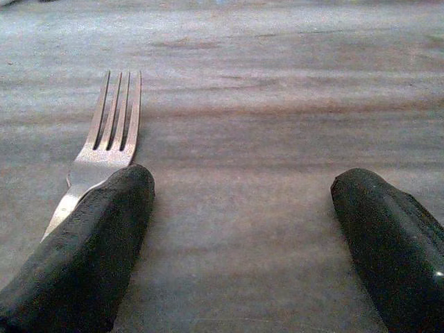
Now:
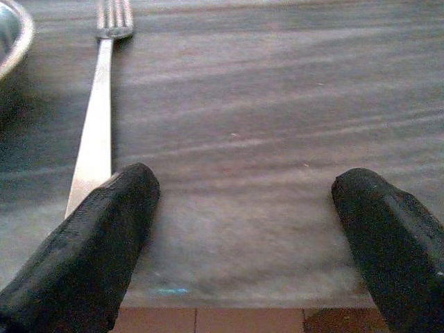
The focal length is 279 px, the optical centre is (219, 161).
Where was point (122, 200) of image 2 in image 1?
on the gripper
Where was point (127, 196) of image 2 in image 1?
on the gripper
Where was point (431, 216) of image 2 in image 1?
on the gripper
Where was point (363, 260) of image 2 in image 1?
on the gripper
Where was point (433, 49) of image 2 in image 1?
out of view
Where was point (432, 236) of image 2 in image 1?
on the gripper
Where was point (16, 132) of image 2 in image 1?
out of view
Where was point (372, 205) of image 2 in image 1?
on the gripper
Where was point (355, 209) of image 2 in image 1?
on the gripper
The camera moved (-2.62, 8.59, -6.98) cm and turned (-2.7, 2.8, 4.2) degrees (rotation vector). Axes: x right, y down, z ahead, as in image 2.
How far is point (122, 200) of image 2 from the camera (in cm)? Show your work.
Match in image 1: it moves with the camera, so can't triangulate
Depth ~ 7.4 cm
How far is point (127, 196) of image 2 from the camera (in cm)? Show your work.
Match in image 1: it moves with the camera, so can't triangulate
Depth ~ 7.7 cm
